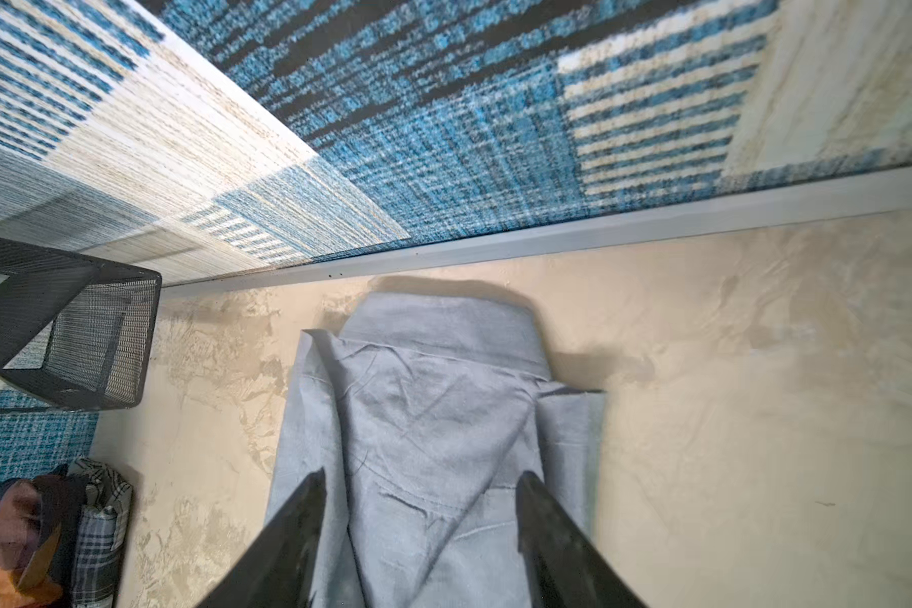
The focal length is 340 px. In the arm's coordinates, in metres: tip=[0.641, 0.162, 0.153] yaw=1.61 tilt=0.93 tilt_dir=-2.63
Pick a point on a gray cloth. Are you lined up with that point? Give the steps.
Gray cloth: pixel (430, 408)
Where the gripper would land if it went straight down: (532, 456)
Offset right in the image ≈ -0.071 m
Offset up in the image ≈ 0.027 m
Image right, in the arm's axes = (cos(yaw), sin(yaw)) = (cos(1.61), sin(1.61)) = (-0.039, 0.999)
Image up, in the arm's axes = (-sin(yaw), cos(yaw)) = (-0.999, -0.039)
Move = offset right × image right + offset up × image up = -0.071 × (-0.039, 0.999) + 0.027 × (-0.999, -0.039) = (-0.024, -0.072) m
Goal = tip + move = (0.641, 0.162) + (-0.024, -0.072) = (0.617, 0.090) m
Length of the move = √((-0.024)² + (-0.072)²) = 0.076 m
Lined up (within 0.02 m)? 0.076 ≥ 0.02, so no
